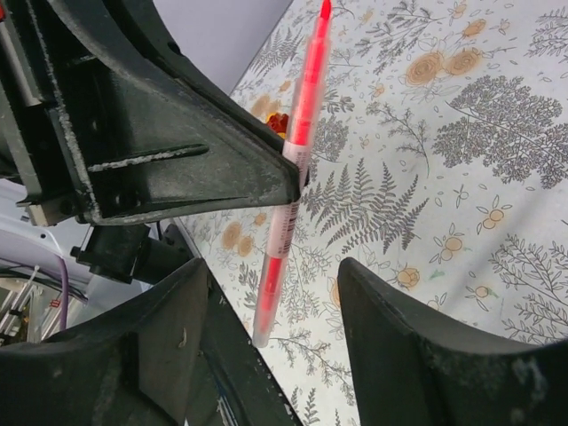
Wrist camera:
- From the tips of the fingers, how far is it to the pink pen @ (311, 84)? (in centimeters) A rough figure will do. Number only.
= 7
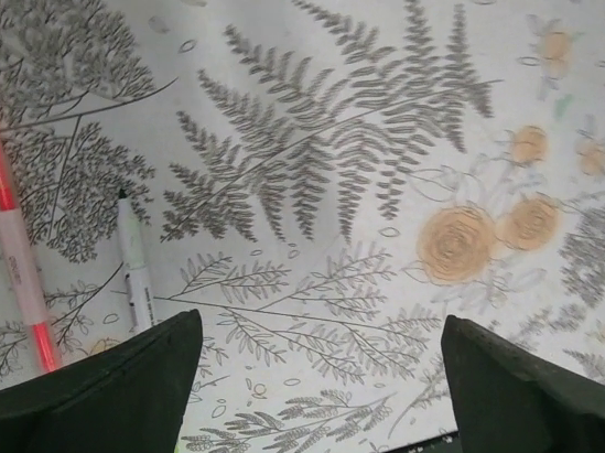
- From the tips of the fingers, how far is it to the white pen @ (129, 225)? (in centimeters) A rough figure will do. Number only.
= 10
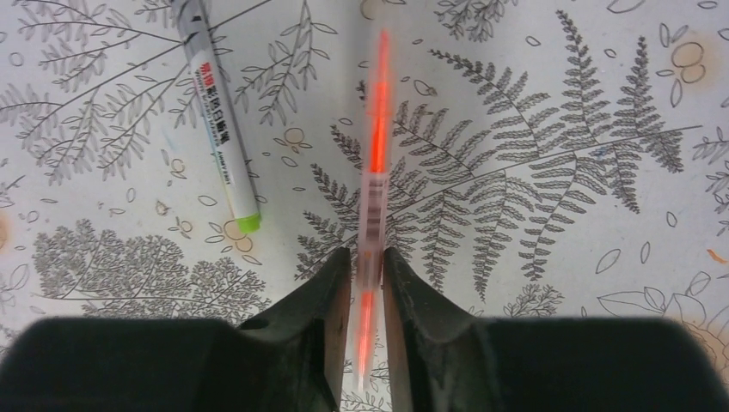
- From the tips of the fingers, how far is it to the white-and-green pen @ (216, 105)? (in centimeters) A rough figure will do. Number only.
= 8
